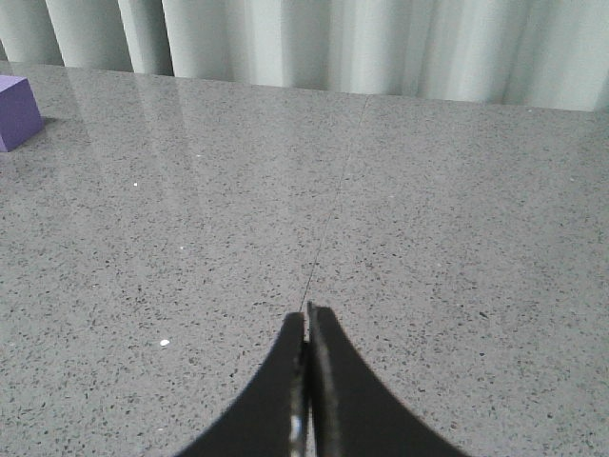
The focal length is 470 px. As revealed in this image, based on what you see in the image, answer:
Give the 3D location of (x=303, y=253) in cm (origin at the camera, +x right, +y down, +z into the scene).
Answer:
(0.1, 2.9, 37.2)

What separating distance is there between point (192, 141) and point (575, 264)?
0.385 meters

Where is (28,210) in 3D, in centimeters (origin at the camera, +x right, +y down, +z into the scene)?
(-24.2, -0.6, 41.8)

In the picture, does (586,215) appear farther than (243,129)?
No

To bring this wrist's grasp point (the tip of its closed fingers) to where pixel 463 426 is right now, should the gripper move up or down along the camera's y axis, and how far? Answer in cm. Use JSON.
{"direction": "down", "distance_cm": 8.3}

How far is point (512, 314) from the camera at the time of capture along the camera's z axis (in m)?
0.323

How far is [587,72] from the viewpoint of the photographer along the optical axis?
0.562m

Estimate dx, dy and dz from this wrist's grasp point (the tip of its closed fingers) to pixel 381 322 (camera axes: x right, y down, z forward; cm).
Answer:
(5.1, 3.9, 20.1)

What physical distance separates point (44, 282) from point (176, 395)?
0.487 ft

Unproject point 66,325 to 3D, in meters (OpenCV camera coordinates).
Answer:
(-0.158, 0.072, 0.317)

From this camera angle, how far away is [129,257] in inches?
14.56

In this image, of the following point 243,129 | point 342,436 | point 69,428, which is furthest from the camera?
point 243,129

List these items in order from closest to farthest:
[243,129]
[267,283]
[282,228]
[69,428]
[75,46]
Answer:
[69,428] → [267,283] → [282,228] → [243,129] → [75,46]

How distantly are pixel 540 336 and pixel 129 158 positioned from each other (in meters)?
0.405

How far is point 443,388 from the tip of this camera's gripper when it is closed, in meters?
0.193

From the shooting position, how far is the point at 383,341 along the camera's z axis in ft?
1.000

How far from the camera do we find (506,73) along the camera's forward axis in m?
0.601

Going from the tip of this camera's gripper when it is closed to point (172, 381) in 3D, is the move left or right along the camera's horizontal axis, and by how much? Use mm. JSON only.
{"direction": "left", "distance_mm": 80}

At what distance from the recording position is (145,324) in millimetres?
317

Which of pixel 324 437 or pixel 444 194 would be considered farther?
pixel 444 194

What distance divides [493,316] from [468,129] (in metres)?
0.283

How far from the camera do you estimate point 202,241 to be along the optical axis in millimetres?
385

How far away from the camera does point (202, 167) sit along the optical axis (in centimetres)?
47.7

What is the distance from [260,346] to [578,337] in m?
0.206

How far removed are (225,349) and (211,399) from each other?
0.112 ft

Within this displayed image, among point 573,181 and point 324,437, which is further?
point 573,181

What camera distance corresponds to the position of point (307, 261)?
1.196 ft
